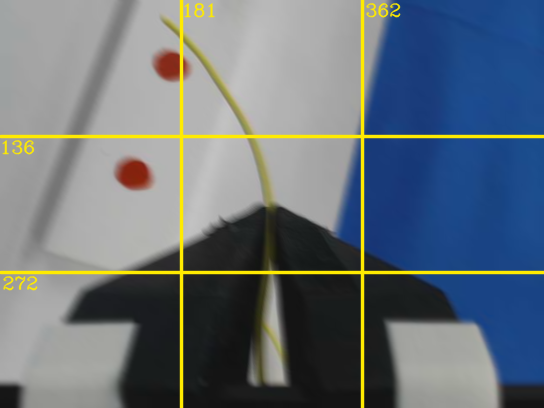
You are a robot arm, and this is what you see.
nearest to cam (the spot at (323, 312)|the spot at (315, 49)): the spot at (323, 312)
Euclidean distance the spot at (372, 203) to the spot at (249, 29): 0.12 meters
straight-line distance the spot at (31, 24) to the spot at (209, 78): 0.10 meters
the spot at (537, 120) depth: 0.35 meters
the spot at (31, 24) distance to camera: 0.28 meters
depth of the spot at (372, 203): 0.31 meters
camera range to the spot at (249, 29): 0.31 meters
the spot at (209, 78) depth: 0.28 meters
